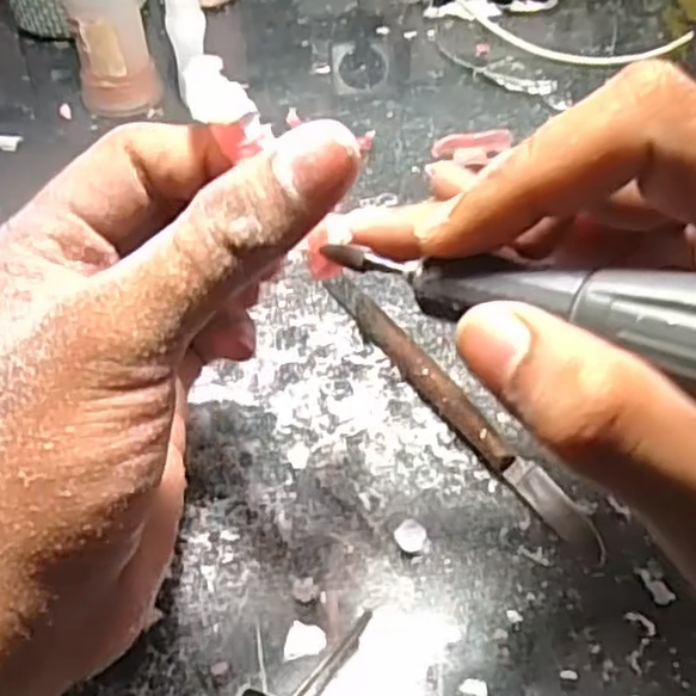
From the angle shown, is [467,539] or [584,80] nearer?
[467,539]

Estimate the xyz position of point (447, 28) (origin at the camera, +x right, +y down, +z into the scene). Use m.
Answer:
(0.060, -0.194, 0.502)

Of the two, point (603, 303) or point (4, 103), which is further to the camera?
point (4, 103)

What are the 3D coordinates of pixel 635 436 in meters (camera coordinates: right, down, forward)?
(0.046, 0.014, 0.136)

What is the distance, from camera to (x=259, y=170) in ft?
0.567

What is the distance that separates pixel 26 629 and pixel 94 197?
0.101 meters

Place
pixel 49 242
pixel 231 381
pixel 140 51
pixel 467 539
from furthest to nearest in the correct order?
1. pixel 140 51
2. pixel 231 381
3. pixel 467 539
4. pixel 49 242

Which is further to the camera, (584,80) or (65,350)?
(584,80)

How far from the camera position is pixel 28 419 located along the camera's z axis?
0.160 meters

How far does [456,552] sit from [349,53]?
0.326m

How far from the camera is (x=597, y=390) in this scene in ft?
0.446

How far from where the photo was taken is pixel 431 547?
0.261m

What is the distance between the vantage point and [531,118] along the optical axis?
0.432 m

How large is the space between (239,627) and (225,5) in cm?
41.7

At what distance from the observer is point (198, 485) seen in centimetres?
27.8

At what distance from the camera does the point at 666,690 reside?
9.06 inches

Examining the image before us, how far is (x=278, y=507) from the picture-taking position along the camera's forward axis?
27.1 centimetres

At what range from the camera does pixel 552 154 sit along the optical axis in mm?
150

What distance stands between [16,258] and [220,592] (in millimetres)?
119

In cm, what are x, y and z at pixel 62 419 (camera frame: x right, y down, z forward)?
(-5.6, 1.4, 16.1)

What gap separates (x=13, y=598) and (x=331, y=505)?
12.7cm

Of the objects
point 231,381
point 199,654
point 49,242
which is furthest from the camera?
point 231,381

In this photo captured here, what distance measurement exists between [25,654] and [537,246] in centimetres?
13.5
